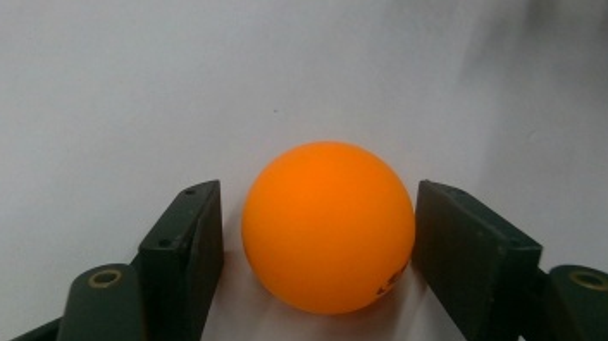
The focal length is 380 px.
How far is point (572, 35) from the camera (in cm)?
15.2
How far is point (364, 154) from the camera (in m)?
0.083
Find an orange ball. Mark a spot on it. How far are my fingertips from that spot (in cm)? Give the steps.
Where the fingertips would meet: pixel (314, 211), depth ~ 11.2 cm
Orange ball: pixel (328, 212), depth ~ 7.2 cm
Ahead = object depth - fingertip depth = 7.2 - 11.2 = -4.0 cm
Right of the fingertips ~ -0.1 cm
Down from the fingertips ~ 0.0 cm
Straight-line distance = sqrt(ahead**2 + right**2 + down**2) = sqrt((-4.0)**2 + (-0.1)**2 + 0.0**2) = 4.0 cm
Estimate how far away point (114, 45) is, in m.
0.152
